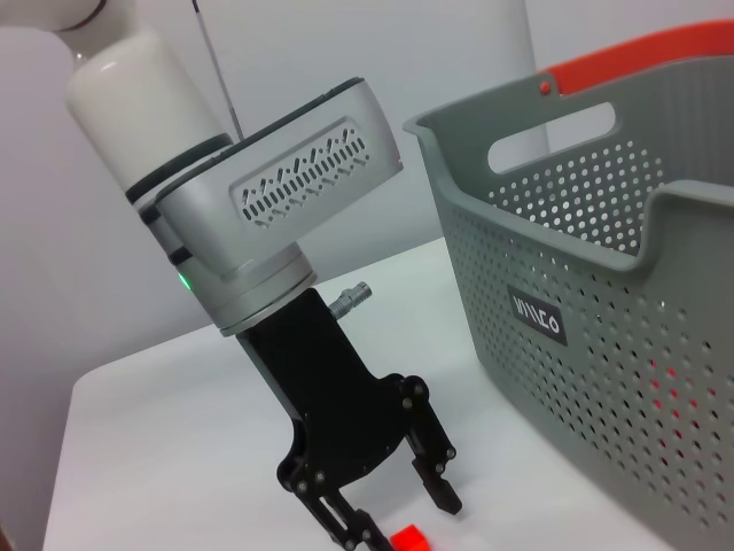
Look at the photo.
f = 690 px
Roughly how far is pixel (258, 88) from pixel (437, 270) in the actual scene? A straight line from pixel (258, 88) to pixel (437, 270) would be 0.282 meters long.
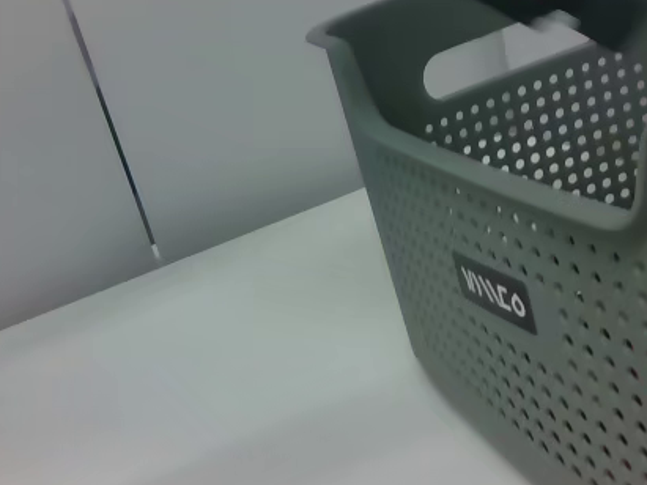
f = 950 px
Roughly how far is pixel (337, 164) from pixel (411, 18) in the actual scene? A straight line from pixel (337, 164) to pixel (411, 18) would be 0.362 meters long.
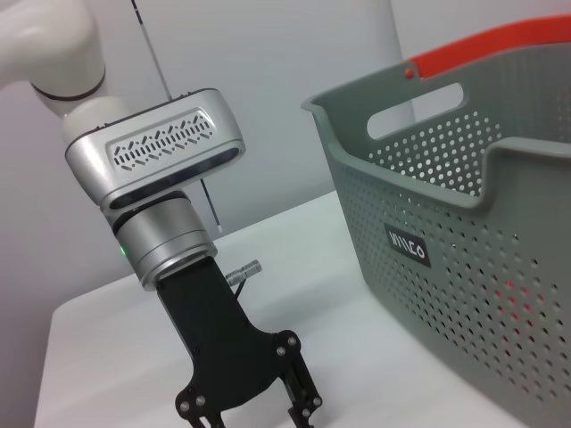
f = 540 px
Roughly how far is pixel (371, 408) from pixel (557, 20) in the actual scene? A straight line from pixel (371, 408) to pixel (557, 20) would be 0.388 meters long.
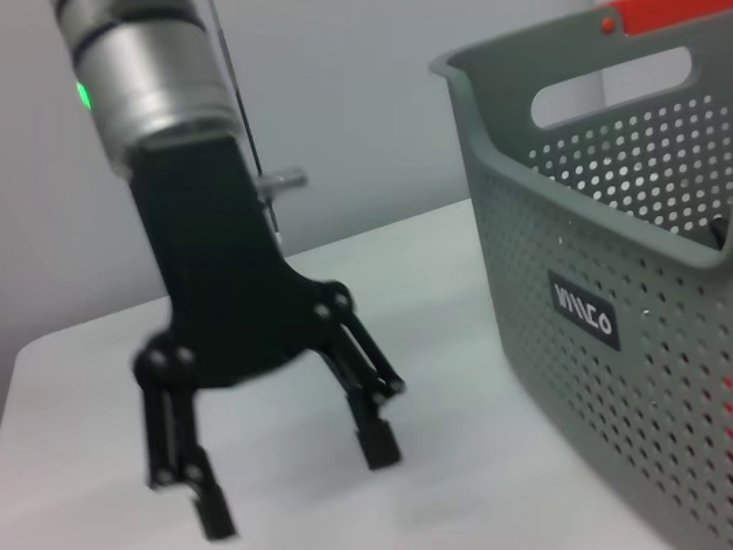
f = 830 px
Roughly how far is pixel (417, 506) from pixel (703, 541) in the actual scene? A straight line from pixel (417, 506) to pixel (703, 541) would be 0.145 meters long.
